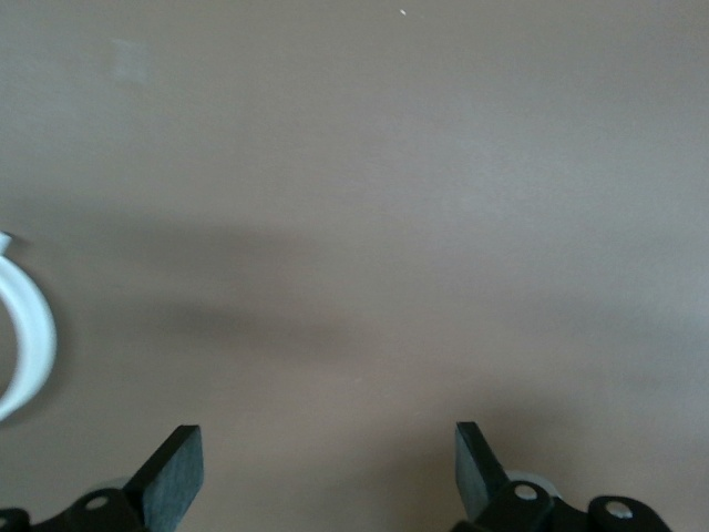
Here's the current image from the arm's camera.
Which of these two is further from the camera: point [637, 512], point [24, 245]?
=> Point [24, 245].
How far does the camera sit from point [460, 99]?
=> Approximately 0.352 m.
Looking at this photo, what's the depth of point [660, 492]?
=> Approximately 0.427 m.
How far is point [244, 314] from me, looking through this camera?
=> Approximately 0.367 m.
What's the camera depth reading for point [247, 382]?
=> Approximately 0.377 m.
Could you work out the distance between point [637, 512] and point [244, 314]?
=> Approximately 0.317 m.
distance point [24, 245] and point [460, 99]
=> Approximately 0.374 m.
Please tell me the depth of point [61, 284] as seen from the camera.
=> Approximately 0.351 m.
